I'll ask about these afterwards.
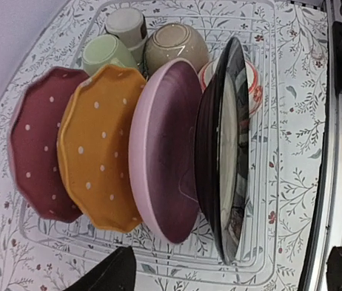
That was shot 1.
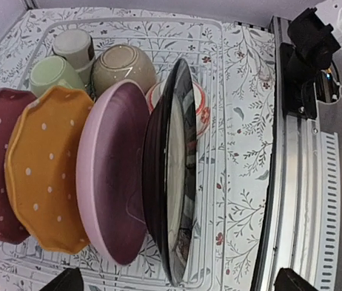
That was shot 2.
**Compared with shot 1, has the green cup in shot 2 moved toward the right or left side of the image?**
left

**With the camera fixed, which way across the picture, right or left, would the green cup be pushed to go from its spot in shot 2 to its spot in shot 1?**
right

